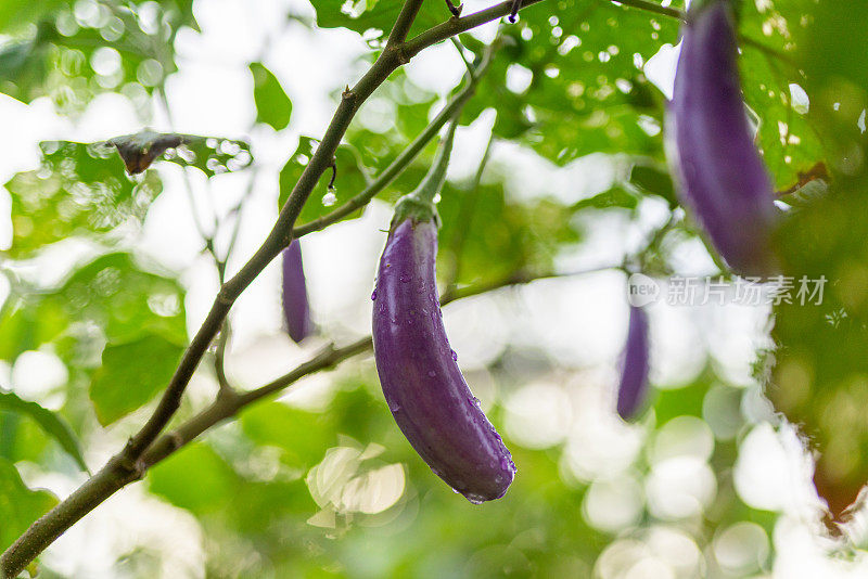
Guess how far the green leaf at pixel x=182, y=152 is from the lens. -> 744 millimetres
How far back from the lens is the purple eggplant at pixel x=431, y=371? -> 595 millimetres
Calculate the distance from the purple eggplant at pixel x=431, y=371 to the green leaf at pixel x=182, y=152. -> 251 millimetres
Calculate the distance from the spot at x=594, y=64 to the spot at x=419, y=346. -> 332 millimetres
What depth would a depth sensor at the camera report for the spot at x=594, y=64? -> 842 millimetres
